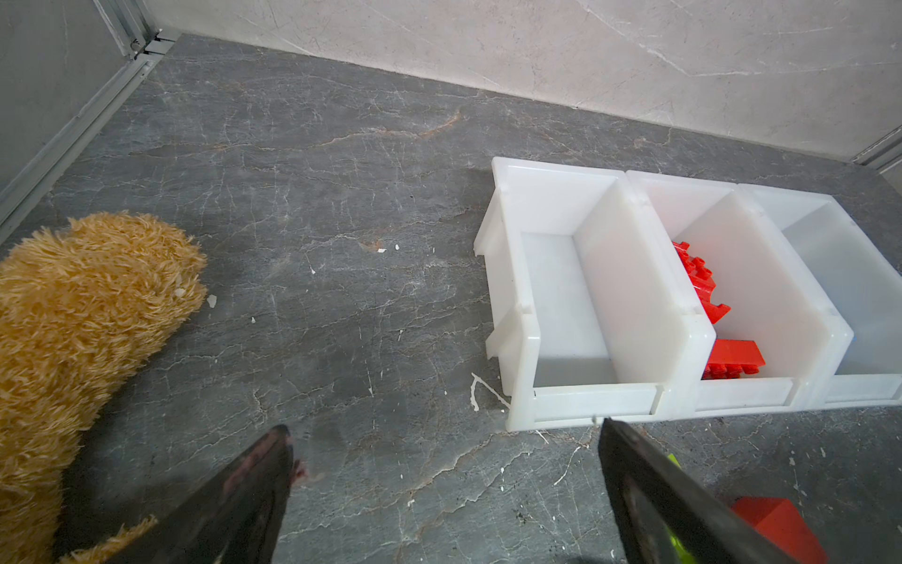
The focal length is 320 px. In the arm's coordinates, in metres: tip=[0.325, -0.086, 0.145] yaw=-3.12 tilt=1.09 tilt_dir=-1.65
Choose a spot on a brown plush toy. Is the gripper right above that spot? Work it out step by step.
Brown plush toy: at (101, 288)
Where the gripper would land: (413, 481)
Offset right in the image ≈ -0.158 m
Offset up in the image ≈ 0.065 m
Image right, in the arm's axes = (cos(yaw), sin(yaw)) = (cos(-3.12), sin(-3.12)) = (-1.000, -0.022)
Image up, in the arm's axes = (-sin(yaw), cos(yaw)) = (0.022, -1.000)
Move = offset right * image right + offset up * image up = -0.158 * (-1.000, -0.022) + 0.065 * (0.022, -1.000) = (0.159, -0.062) m
New position = tip + move = (0.325, -0.086) + (0.159, -0.062) = (0.484, -0.148) m
Distance to move = sqrt(0.159^2 + (-0.062)^2) = 0.171 m
Lined up (within 0.02 m)? 0.171 >= 0.02, so no
